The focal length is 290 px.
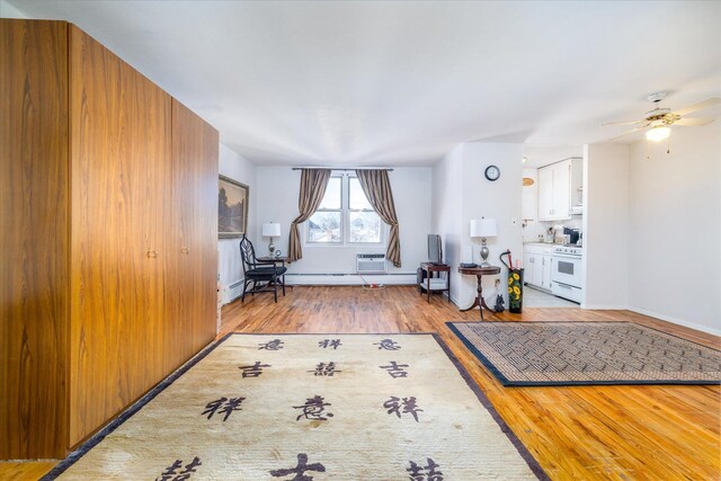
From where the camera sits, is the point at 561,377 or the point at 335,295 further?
the point at 335,295

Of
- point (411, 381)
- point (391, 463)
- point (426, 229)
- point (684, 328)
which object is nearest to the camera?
point (391, 463)

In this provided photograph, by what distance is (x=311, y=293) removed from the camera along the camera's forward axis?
5543 mm

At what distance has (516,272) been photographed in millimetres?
4211

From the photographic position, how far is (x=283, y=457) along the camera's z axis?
149 cm

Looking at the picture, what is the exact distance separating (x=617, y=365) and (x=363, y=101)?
133 inches

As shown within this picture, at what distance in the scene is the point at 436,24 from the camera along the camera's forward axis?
5.95ft

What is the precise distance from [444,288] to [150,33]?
4774 millimetres

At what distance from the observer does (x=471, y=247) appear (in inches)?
174

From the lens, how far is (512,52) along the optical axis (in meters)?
2.09

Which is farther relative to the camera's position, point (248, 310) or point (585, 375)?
point (248, 310)

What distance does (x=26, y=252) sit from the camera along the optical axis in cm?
144

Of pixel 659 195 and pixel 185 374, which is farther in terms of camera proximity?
pixel 659 195

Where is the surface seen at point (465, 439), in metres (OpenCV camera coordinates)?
(0.59, 1.12, 1.62)

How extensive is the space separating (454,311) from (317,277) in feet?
9.97

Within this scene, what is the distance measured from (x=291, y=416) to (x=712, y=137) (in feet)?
17.8

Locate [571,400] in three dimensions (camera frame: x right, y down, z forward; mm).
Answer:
(1498, 1135, 2061)

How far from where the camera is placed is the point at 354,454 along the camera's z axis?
1513mm

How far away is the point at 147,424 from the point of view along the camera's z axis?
68.6 inches

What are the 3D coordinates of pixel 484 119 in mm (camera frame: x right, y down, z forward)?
(1467, -1420, 3422)

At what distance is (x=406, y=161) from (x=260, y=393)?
4772mm

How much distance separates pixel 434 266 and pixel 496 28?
3.55 meters

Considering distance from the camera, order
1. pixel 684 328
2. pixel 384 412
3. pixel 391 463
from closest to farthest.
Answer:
pixel 391 463
pixel 384 412
pixel 684 328
